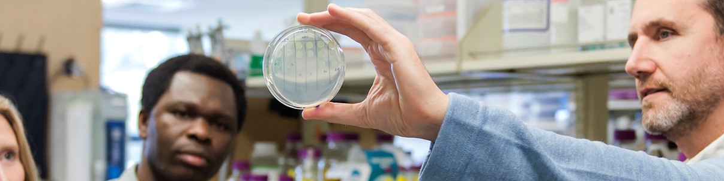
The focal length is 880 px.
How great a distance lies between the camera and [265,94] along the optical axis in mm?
3132

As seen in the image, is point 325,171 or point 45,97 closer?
point 325,171

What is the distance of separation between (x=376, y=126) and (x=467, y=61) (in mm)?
1208

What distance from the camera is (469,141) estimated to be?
825 millimetres

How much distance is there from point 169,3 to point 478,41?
7899 millimetres

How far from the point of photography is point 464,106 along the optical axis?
83 centimetres

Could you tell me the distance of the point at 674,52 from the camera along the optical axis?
3.85 feet

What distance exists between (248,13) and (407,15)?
7689 mm

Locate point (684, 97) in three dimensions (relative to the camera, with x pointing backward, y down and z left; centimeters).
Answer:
(-119, 1, -44)

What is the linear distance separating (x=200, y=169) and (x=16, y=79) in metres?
1.96

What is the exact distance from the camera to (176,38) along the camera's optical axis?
11.9 metres

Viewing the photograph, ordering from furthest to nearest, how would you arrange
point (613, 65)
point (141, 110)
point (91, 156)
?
point (91, 156) > point (141, 110) > point (613, 65)

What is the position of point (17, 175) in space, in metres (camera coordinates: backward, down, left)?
(-1.96, 0.19, 0.76)

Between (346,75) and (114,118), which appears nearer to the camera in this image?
(346,75)

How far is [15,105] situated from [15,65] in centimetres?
19

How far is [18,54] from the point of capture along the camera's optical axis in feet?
12.6

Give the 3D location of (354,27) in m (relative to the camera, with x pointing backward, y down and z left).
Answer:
(-0.92, -0.07, 0.01)

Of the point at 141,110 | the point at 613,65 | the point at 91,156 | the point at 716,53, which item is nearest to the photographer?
the point at 716,53

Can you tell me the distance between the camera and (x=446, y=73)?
7.19ft

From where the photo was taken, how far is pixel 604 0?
1.90 m

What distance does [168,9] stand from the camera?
33.0 feet

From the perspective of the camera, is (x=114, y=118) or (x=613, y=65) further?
(x=114, y=118)

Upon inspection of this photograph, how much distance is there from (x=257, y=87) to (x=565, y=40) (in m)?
1.21
